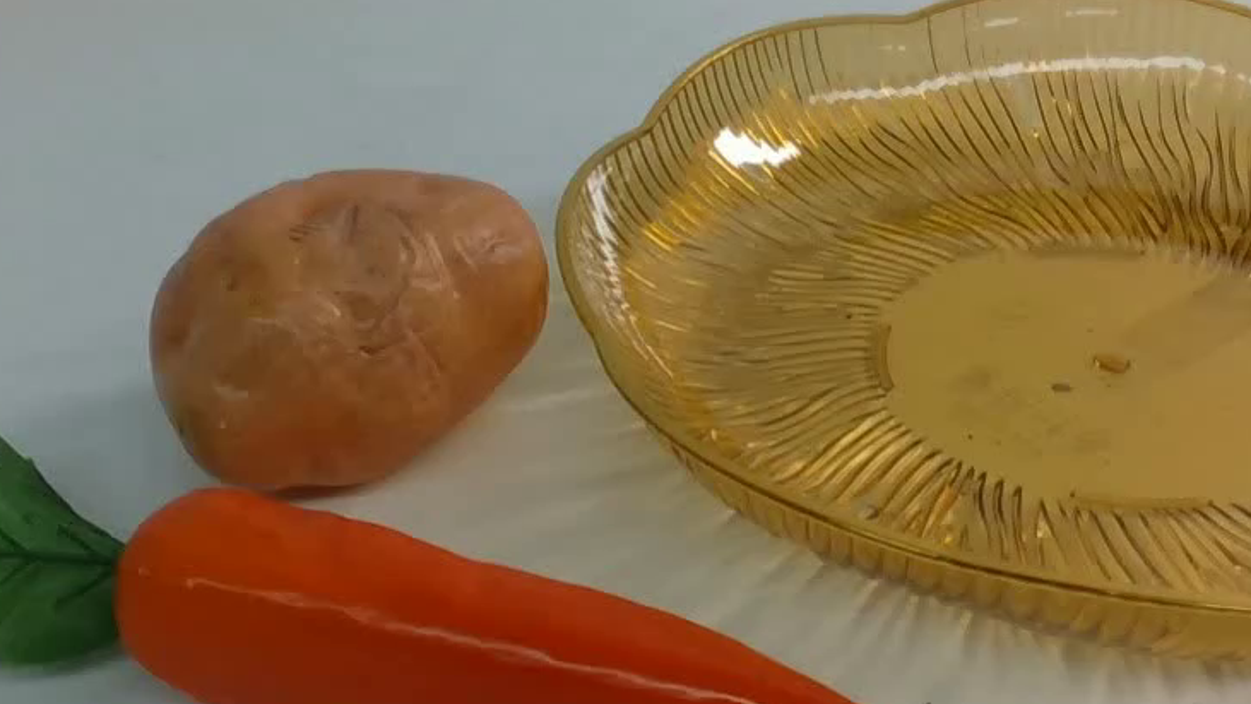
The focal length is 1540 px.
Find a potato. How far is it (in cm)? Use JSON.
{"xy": [355, 297], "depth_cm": 31.3}
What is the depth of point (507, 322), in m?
0.337
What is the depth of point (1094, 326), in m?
0.368
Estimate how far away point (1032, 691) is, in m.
0.287
